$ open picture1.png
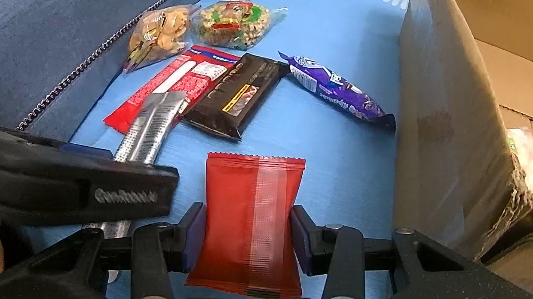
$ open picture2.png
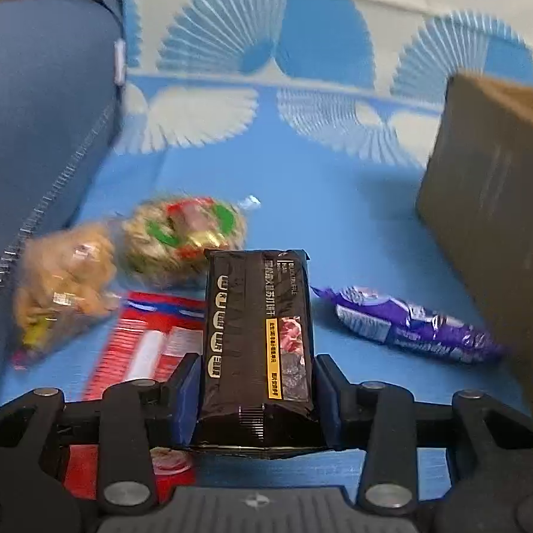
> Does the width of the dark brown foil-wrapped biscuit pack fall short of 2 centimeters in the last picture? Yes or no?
no
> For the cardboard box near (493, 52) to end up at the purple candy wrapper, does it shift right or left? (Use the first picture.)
left
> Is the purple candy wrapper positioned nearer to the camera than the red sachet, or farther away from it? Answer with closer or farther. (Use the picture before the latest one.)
farther
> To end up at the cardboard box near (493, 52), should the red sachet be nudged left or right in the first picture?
right
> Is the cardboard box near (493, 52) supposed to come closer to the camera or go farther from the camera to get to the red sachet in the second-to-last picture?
closer
